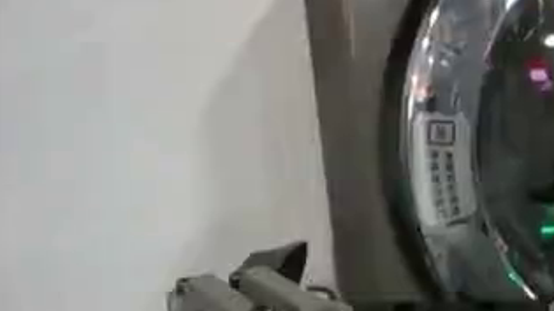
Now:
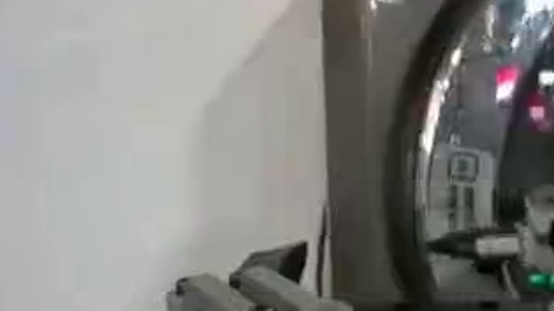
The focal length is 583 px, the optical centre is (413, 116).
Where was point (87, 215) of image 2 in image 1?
[104, 210]
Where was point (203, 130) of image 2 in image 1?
[208, 119]
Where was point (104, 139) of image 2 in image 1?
[113, 135]
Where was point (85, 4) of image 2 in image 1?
[80, 4]
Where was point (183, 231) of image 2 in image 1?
[199, 218]
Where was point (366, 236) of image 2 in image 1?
[365, 210]
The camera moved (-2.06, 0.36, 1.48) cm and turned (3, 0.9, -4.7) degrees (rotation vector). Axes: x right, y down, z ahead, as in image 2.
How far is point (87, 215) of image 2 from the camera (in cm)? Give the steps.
In image 1: (104, 210)
Lens distortion: small
Without the rotation = (104, 210) rotated by (-3, -0.9, 4.7) degrees = (81, 216)
Disparity in x = 81 - 87 = -6 px, too small to triangulate
Estimated depth ≈ 133.2 cm
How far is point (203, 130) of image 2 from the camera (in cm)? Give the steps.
In image 1: (208, 119)
Lens distortion: small
Without the rotation = (208, 119) rotated by (-3, -0.9, 4.7) degrees = (197, 132)
Disparity in x = 197 - 203 = -6 px, too small to triangulate
Estimated depth ≈ 138.2 cm
